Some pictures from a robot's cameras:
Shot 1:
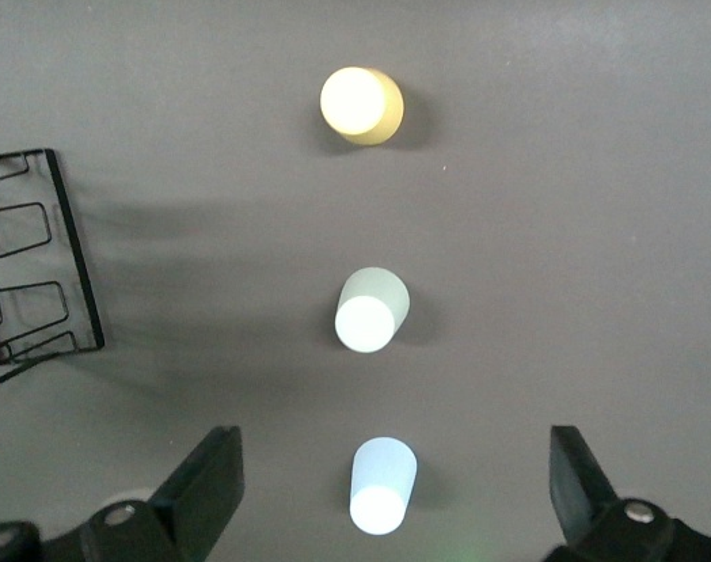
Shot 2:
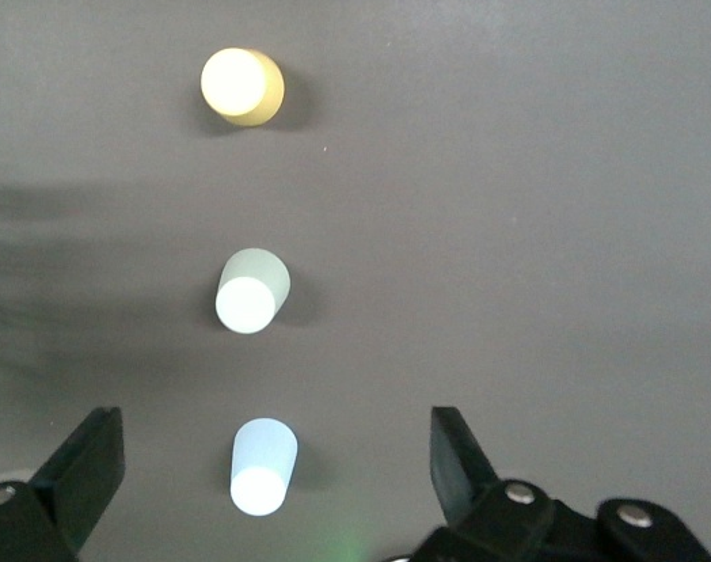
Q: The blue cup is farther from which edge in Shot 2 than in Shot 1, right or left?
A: right
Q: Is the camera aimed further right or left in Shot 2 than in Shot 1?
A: right
